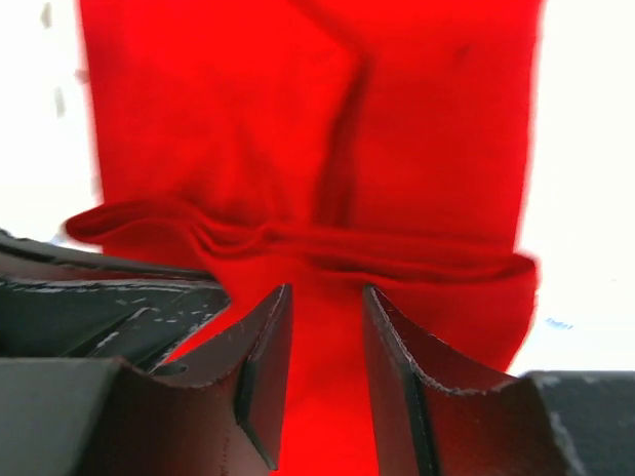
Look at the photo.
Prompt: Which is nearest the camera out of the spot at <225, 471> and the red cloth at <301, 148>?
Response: The spot at <225, 471>

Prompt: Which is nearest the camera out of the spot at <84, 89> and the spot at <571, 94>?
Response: The spot at <571, 94>

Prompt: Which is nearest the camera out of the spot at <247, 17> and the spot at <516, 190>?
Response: The spot at <516, 190>

